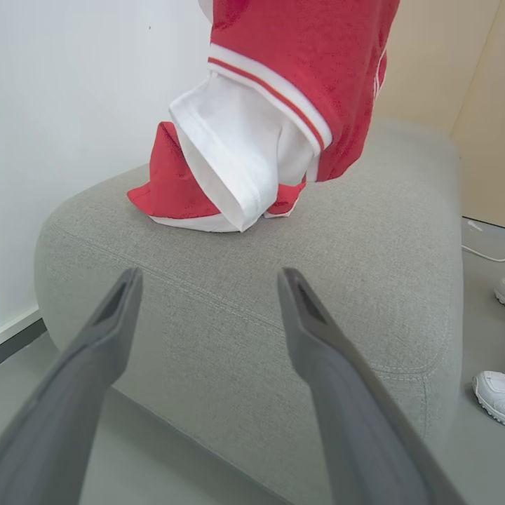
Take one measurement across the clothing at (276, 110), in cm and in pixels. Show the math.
Actual size ≈ 13.2 cm
Endpoints: (206, 79), (362, 148)
Size in the image = sqrt((362 - 206)^2 + (148 - 79)^2) = 171 px
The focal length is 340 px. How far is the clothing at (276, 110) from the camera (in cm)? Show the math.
Depth = focal length * actual size / size in the image = 340 * 13.2 / 171 = 26.2 cm
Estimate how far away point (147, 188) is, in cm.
42.6
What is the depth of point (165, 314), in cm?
38.0
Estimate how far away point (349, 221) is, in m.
0.45
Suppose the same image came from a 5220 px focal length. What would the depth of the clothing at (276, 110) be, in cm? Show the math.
Depth = focal length * actual size / size in the image = 5220 * 13.2 / 171 = 402.9 cm
